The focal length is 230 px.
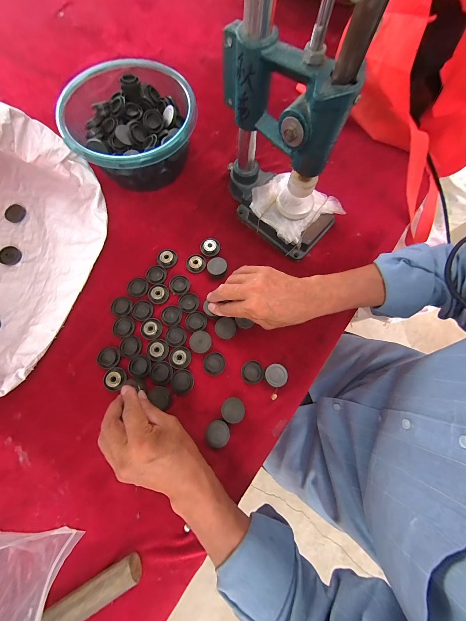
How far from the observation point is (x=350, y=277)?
1.011 ft

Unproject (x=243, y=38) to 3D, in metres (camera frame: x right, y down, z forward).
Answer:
(0.011, -0.274, 0.228)

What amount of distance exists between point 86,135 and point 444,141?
631 mm

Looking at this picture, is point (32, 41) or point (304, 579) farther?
point (32, 41)

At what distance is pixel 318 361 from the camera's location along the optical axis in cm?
34.4

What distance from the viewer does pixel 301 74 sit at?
0.222m

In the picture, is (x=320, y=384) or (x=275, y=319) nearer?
(x=275, y=319)

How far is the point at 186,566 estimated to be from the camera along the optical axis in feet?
0.928

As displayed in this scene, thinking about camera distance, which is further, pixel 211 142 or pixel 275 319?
pixel 211 142

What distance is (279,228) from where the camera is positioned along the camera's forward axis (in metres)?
0.368

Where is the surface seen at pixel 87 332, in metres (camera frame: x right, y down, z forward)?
(-0.226, 0.035, 0.352)

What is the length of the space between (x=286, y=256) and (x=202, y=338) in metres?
0.201

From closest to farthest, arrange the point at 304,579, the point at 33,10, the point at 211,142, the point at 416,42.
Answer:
the point at 304,579
the point at 416,42
the point at 211,142
the point at 33,10

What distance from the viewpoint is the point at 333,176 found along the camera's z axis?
0.434 m

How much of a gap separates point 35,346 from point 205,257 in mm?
287

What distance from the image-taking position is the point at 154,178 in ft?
1.299

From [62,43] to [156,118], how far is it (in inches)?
15.77

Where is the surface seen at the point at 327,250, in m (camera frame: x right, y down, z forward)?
(0.166, -0.107, 0.399)

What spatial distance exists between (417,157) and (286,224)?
0.805 ft

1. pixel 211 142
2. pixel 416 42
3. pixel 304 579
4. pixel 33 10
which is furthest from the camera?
pixel 33 10

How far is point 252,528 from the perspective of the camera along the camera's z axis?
260mm

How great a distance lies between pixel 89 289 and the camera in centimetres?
36.6

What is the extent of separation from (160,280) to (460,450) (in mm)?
409
